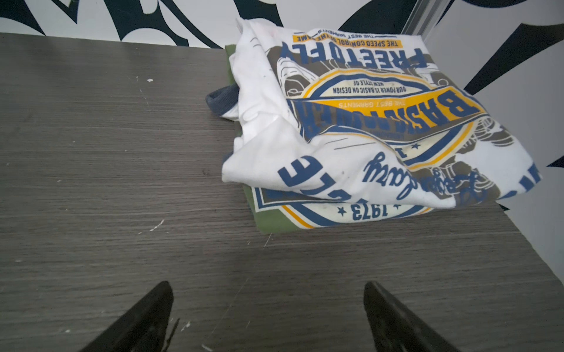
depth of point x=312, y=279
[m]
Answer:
Approx. 0.144 m
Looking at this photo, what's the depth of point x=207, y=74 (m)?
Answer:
Approx. 0.297 m
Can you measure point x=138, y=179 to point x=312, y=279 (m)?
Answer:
Approx. 0.172 m
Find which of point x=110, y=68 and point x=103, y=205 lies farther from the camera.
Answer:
Point x=110, y=68
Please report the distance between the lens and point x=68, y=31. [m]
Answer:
Approx. 0.350 m
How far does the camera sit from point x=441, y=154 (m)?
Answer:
Approx. 0.172 m
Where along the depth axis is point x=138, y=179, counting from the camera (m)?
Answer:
Approx. 0.182 m
